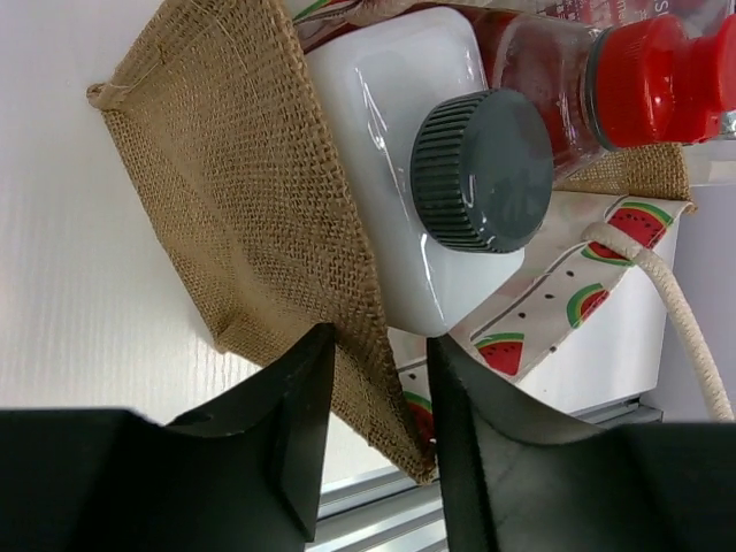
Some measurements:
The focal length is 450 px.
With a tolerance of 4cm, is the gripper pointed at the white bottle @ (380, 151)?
No.
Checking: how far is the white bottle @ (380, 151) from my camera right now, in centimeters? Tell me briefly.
9.6cm from the camera.
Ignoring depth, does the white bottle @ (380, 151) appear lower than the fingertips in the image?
No.
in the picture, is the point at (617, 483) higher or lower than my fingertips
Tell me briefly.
The point at (617, 483) is lower in the picture.
